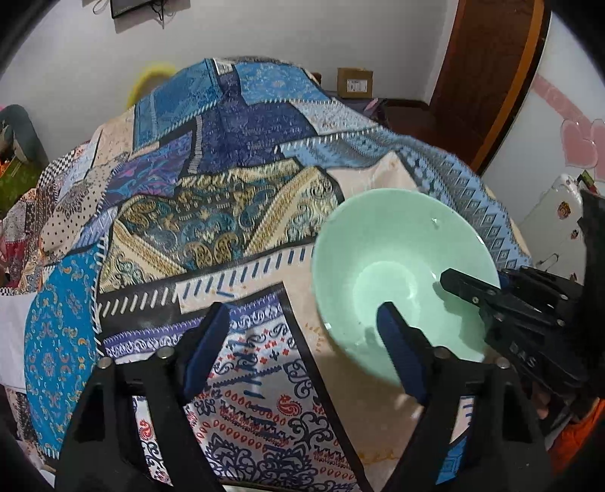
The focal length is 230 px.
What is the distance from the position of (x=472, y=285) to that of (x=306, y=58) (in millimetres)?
1534

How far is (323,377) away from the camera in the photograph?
0.441 ft

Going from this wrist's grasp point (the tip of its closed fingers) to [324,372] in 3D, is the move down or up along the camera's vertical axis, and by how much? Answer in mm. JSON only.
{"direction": "down", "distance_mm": 50}

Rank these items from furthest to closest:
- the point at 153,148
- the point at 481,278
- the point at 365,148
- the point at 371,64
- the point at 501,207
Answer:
the point at 371,64
the point at 153,148
the point at 365,148
the point at 501,207
the point at 481,278

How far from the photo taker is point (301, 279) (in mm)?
178

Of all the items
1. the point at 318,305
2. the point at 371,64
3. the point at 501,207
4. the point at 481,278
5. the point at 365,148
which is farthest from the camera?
the point at 371,64

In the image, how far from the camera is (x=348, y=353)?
11.3 centimetres

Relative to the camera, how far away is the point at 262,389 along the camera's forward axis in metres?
0.130

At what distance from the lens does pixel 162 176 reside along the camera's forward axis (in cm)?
26.6

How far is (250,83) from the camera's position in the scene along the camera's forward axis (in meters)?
0.427

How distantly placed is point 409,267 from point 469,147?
1.791 meters

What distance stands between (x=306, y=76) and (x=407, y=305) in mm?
598

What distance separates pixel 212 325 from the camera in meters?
0.087

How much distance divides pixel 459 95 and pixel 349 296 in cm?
207.3

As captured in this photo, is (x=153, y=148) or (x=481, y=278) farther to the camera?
(x=153, y=148)

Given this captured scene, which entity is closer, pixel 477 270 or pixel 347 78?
pixel 477 270

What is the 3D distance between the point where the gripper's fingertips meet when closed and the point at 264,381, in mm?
62

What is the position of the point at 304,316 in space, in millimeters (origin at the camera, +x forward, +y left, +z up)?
(162, -1, -51)

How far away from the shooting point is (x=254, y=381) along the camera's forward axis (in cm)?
13.4

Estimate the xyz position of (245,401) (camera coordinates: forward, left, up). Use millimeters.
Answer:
(124, 38, -102)

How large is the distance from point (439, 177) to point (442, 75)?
2.039m

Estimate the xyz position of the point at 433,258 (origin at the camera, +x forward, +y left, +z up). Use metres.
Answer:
(0.175, -0.110, -0.012)

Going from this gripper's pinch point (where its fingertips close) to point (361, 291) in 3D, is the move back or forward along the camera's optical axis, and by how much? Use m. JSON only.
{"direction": "forward", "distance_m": 0.041}

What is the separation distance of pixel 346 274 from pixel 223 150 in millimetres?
267

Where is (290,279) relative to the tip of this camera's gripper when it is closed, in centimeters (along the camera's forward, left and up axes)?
(4.7, 0.9, 0.8)

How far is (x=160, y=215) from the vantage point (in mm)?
200

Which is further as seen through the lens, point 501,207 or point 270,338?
point 501,207
